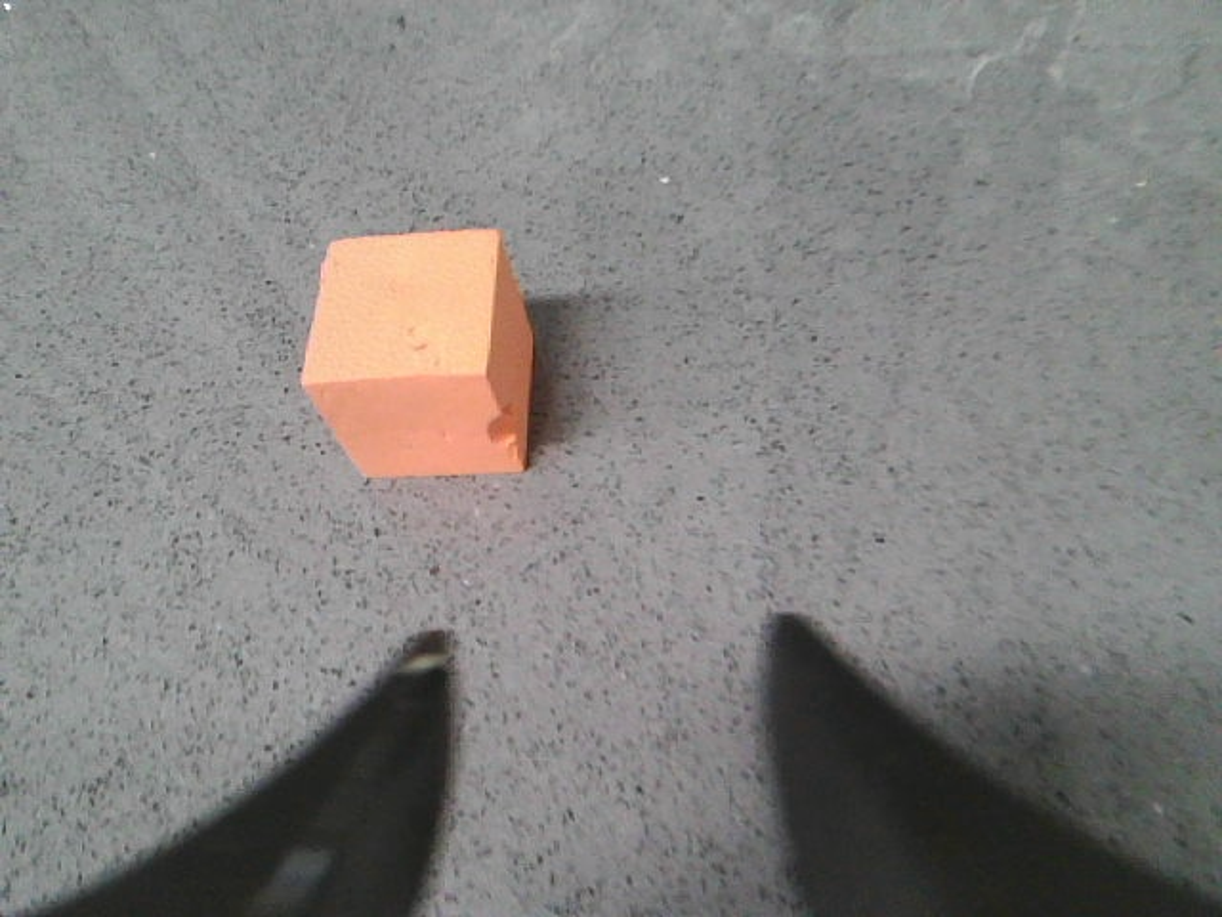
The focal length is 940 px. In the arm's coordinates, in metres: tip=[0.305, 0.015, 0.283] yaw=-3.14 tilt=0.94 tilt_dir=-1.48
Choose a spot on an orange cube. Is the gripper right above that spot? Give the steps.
Orange cube: pixel (422, 342)
Spot straight below the gripper: (709, 893)
Gap right in the image ≈ -0.075 m
Gap up in the image ≈ 0.148 m
Image right, in the arm's axes = (cos(yaw), sin(yaw)) = (cos(-3.14), sin(-3.14)) = (-1.000, -0.002)
Image up, in the arm's axes = (-sin(yaw), cos(yaw)) = (0.002, -1.000)
Move = gap right × image right + gap up × image up = -0.075 × (-1.000, -0.002) + 0.148 × (0.002, -1.000) = (0.075, -0.148) m
New position = tip + move = (0.305, 0.015) + (0.075, -0.148) = (0.380, -0.133) m
Length of the move = √(0.075² + (-0.148)²) = 0.166 m
Lined up (within 0.02 m)? 0.166 ≥ 0.02, so no
